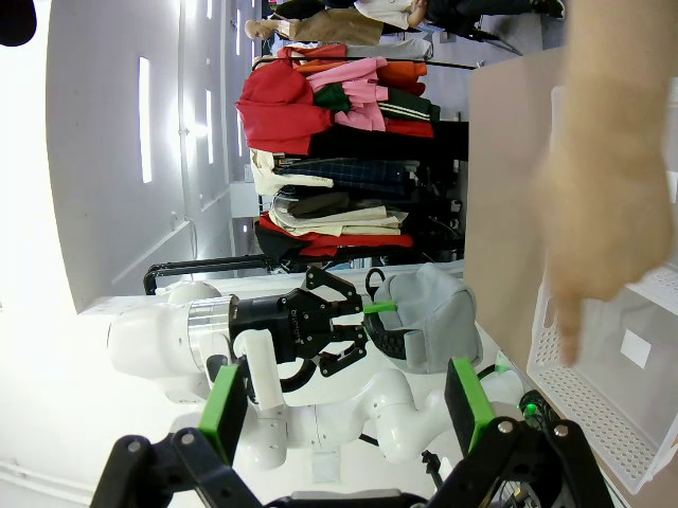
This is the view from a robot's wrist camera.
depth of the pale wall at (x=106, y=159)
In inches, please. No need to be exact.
About 84 in.
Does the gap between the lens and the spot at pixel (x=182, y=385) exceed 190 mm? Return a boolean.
true
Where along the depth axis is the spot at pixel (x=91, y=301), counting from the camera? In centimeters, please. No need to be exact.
Around 195 cm.
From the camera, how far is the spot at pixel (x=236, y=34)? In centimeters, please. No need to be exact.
Its depth is about 516 cm.
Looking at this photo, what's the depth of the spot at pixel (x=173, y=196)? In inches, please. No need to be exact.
Somewhere near 134 in.
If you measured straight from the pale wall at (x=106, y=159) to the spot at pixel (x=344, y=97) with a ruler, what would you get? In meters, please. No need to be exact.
Close to 1.64 m.
